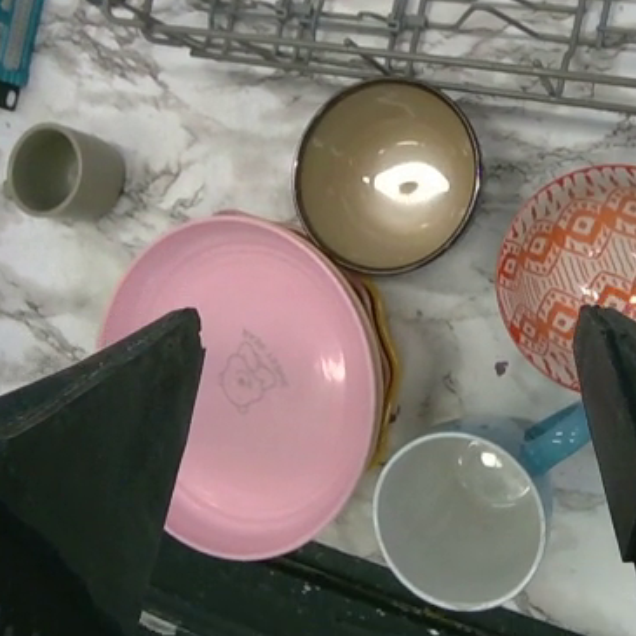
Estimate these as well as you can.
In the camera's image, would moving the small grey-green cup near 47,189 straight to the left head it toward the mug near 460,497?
No
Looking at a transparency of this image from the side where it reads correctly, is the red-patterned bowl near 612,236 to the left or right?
Right
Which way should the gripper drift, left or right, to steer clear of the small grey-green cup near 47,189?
Right
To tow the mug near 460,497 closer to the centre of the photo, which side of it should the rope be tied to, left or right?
Left
